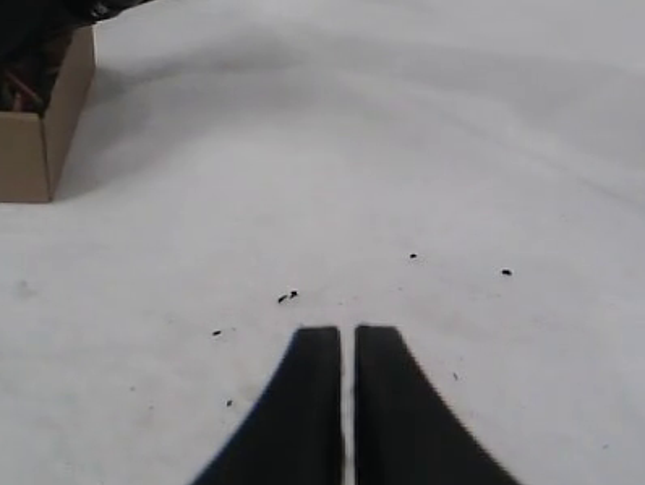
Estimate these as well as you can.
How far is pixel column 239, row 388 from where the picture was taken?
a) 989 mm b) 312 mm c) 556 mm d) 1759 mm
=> b) 312 mm
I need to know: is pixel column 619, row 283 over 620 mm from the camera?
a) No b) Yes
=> a) No
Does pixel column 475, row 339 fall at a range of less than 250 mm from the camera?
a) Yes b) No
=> b) No
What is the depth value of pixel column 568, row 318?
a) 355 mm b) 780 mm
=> a) 355 mm
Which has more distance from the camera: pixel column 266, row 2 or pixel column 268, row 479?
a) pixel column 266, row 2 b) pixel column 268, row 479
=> a) pixel column 266, row 2
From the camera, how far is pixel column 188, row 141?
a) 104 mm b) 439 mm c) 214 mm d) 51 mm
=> b) 439 mm
